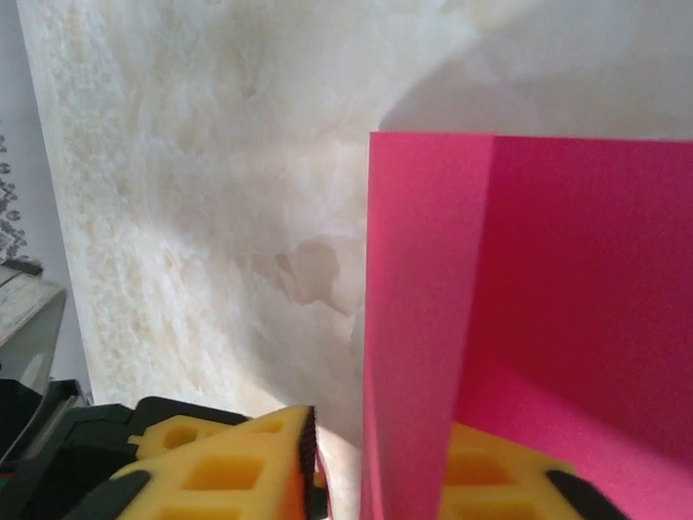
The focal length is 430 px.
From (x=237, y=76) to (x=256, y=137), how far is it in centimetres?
2.7

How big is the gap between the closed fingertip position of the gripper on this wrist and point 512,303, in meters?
0.046

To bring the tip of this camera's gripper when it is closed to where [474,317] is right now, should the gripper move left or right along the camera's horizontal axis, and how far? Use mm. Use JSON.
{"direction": "right", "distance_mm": 30}

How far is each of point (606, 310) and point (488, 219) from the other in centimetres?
3.0

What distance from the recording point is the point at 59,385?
15.5 cm

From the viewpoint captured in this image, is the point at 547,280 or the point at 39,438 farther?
the point at 39,438

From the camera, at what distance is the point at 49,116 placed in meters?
0.466

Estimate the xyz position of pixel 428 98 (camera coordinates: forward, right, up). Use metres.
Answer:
(0.111, 0.021, 0.044)

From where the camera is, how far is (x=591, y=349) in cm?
8.9

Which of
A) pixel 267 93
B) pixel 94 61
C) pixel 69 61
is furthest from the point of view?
pixel 69 61

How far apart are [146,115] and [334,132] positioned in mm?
172

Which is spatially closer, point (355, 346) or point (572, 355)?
point (572, 355)

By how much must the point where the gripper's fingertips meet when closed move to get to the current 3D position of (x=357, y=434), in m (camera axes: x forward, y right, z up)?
(0.068, 0.004, -0.029)

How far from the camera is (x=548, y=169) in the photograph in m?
0.088

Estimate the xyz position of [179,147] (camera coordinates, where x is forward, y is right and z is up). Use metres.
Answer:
(0.230, -0.091, 0.063)

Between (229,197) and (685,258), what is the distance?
173mm

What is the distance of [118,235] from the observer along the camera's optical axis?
0.348 metres

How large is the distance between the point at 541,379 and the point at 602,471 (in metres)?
0.023

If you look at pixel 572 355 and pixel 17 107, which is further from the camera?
pixel 17 107

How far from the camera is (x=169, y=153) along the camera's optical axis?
0.241m

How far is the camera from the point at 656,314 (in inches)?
3.18

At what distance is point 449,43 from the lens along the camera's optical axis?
4.08 inches

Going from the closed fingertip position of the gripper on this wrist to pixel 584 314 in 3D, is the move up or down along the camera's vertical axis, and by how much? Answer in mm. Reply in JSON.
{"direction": "up", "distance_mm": 25}

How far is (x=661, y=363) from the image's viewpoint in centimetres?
8.2

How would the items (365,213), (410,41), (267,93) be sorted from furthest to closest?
(267,93)
(365,213)
(410,41)

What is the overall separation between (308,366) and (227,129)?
11.0 centimetres

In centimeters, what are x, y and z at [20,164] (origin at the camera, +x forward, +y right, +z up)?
(54.0, -41.9, 12.9)
